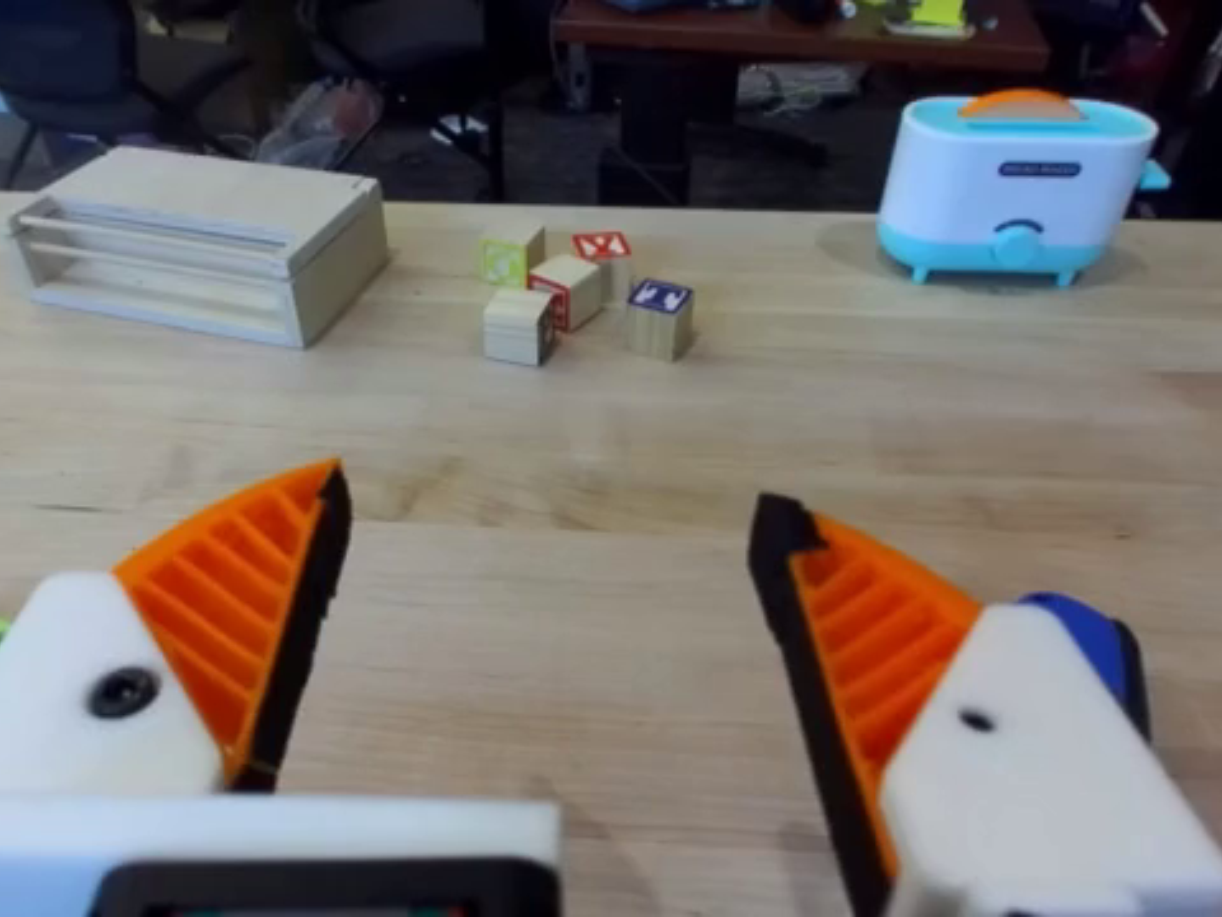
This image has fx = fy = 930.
How much distance lies between the wooden box located at [199, 243] and the blue toaster located at [1019, 187], point to point? (Unit: centimeters)
Answer: 45.6
Along whichever side is longest, how long is the wooden box located at [199, 243]? (Unit: centimeters)
Answer: 20.7
